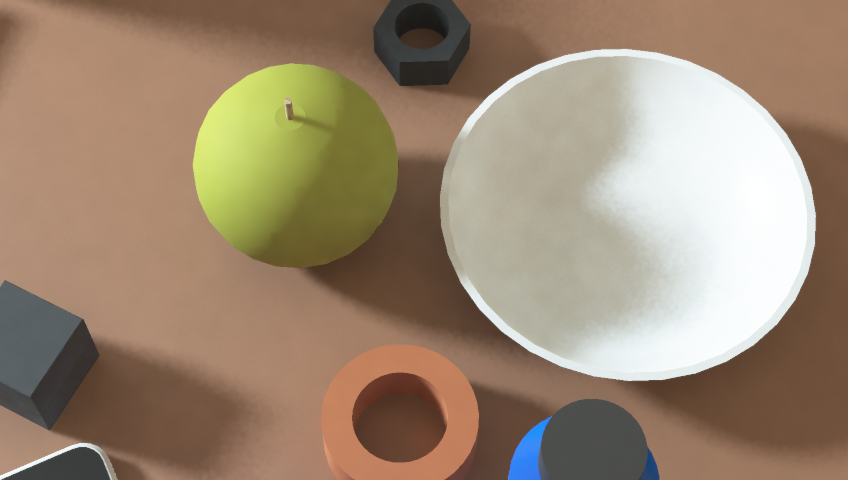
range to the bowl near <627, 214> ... 59.0cm
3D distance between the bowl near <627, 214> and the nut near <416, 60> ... 9.8cm
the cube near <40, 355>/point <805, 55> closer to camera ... the cube near <40, 355>
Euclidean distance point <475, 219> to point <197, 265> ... 10.2cm
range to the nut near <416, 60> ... 60.4cm
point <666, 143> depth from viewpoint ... 60.0cm
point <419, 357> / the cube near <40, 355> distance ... 12.6cm
